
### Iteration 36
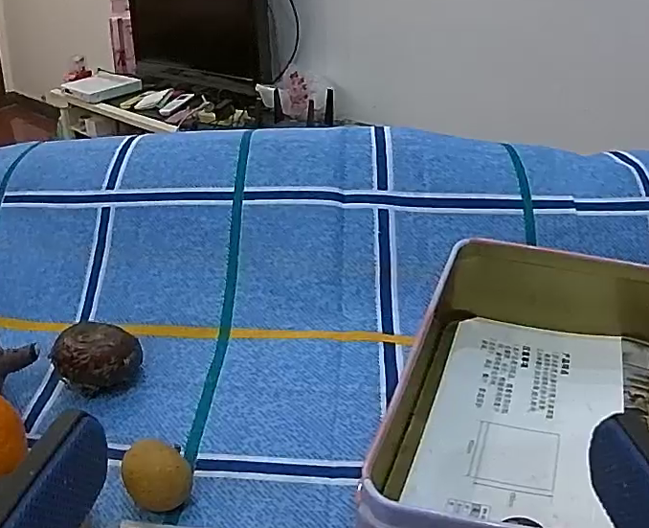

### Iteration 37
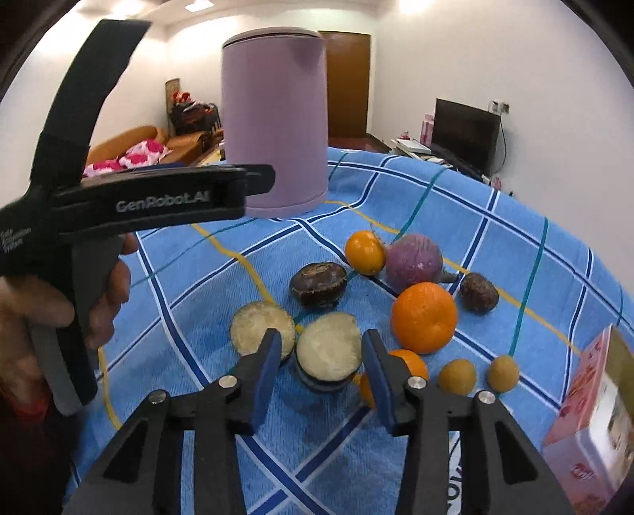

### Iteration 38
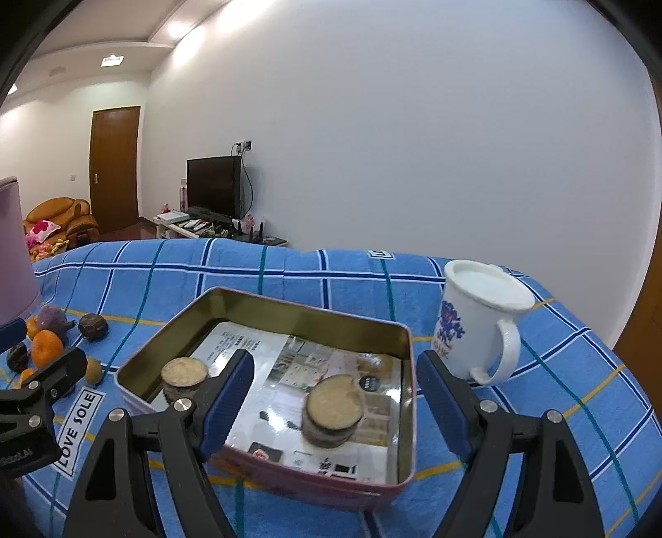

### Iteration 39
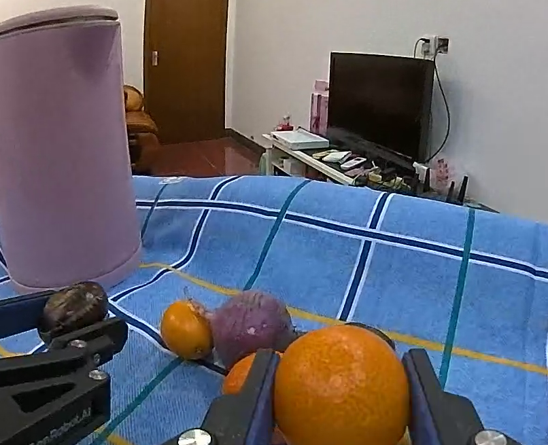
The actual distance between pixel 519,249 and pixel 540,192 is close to 1.23 metres.
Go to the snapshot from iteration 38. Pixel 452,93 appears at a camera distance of 0.80 metres.
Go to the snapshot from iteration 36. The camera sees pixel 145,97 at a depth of 1.98 metres.
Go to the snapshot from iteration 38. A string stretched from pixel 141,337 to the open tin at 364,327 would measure 0.24 metres.
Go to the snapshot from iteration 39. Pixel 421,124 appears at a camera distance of 1.62 metres.
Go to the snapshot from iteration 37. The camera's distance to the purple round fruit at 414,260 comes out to 0.16 metres.
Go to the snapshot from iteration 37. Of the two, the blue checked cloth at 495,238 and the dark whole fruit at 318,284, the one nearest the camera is the dark whole fruit.
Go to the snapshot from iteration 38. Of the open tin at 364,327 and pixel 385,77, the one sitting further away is pixel 385,77.
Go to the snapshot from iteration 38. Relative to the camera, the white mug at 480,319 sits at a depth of 0.19 metres.
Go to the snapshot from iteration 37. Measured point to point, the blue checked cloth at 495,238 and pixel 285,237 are 0.22 metres apart.
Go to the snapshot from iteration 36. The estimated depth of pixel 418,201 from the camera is 0.31 metres.
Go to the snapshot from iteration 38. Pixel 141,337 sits 0.22 metres from the camera.
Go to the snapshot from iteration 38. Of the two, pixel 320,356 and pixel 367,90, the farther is pixel 367,90.
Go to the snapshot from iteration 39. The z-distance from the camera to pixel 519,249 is 0.29 metres.
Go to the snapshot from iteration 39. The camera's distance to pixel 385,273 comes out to 0.31 metres.
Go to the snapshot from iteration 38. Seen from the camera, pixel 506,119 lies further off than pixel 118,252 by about 0.44 metres.
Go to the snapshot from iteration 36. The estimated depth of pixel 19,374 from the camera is 0.26 metres.
